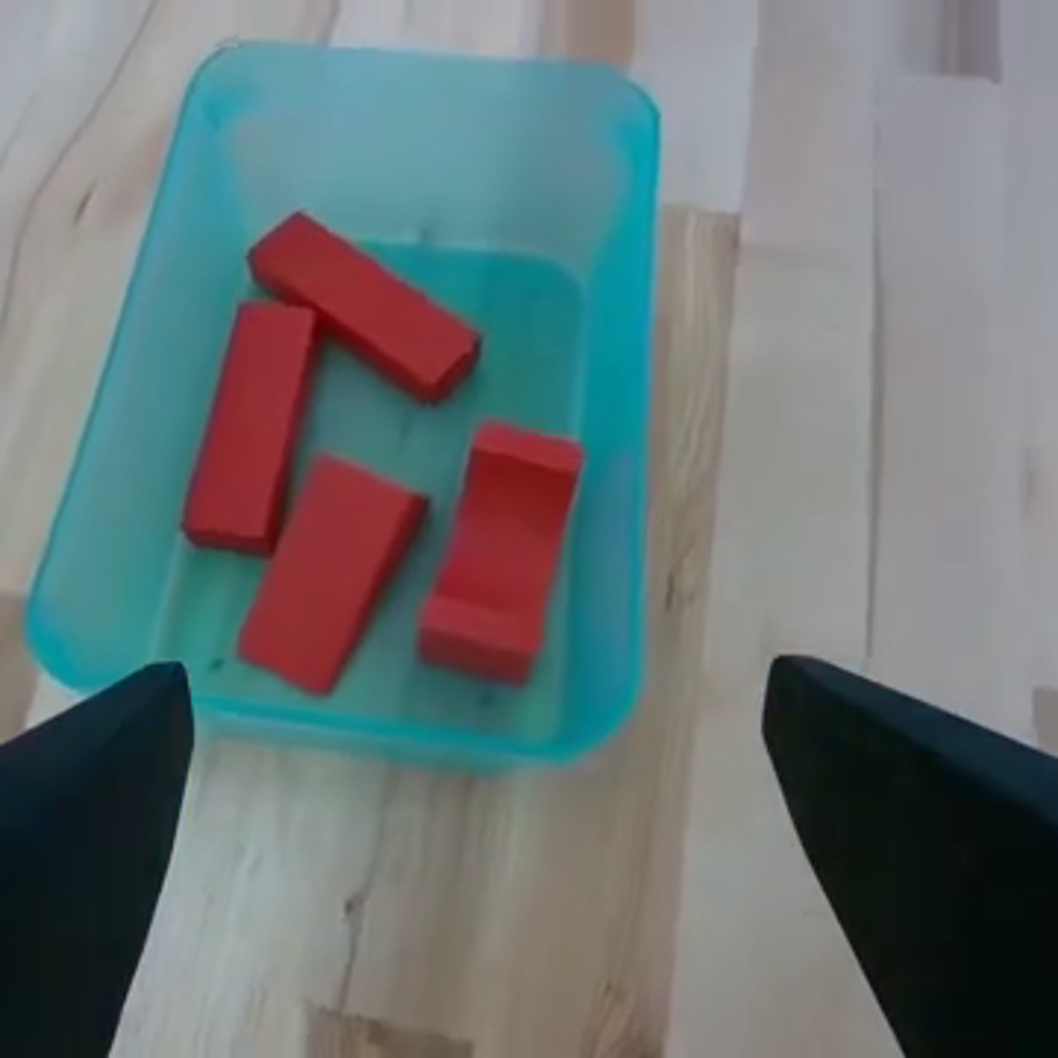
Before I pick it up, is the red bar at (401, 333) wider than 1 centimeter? yes
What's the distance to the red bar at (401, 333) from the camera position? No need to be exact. 28 centimeters
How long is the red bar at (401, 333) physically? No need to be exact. 8 centimeters
